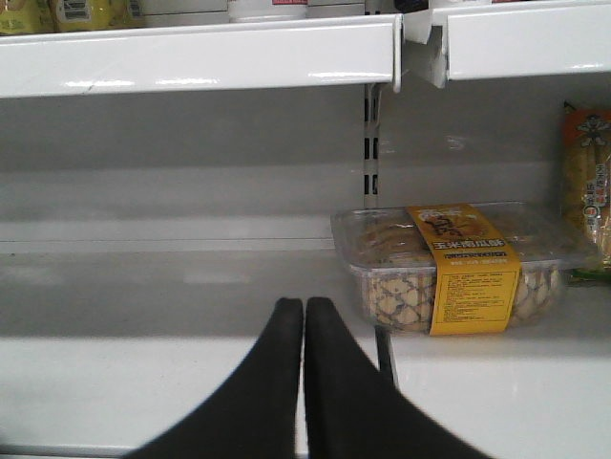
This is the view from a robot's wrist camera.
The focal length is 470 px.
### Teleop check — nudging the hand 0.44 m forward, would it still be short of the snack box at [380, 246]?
No

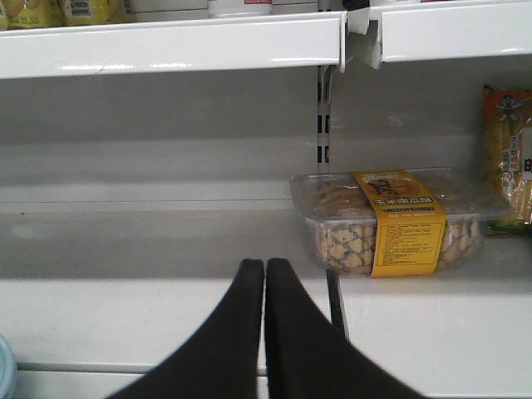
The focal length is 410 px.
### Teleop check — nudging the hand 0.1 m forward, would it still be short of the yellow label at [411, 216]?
Yes

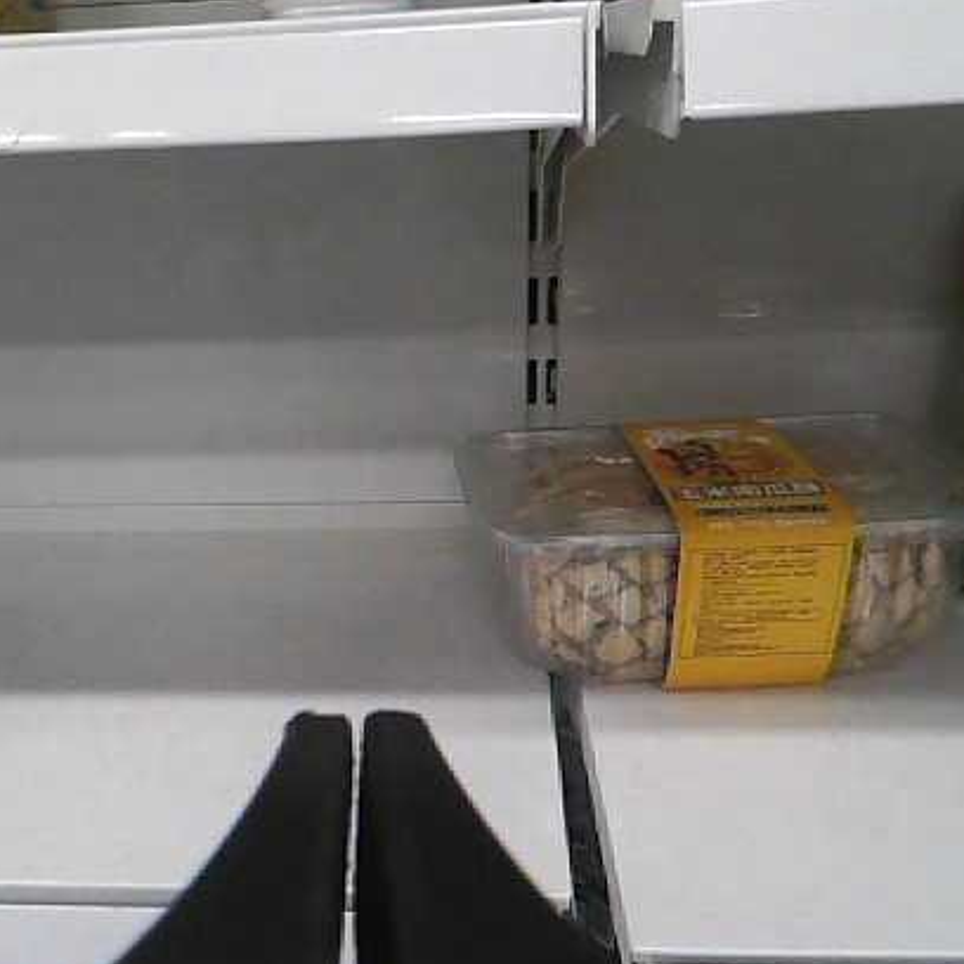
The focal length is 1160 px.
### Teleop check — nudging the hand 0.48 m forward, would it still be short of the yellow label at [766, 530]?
No

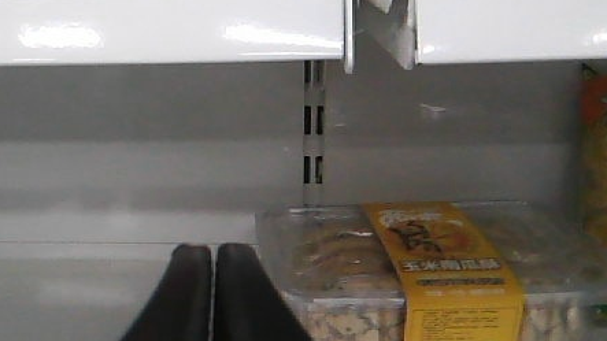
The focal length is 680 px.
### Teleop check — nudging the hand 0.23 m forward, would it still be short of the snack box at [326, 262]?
Yes

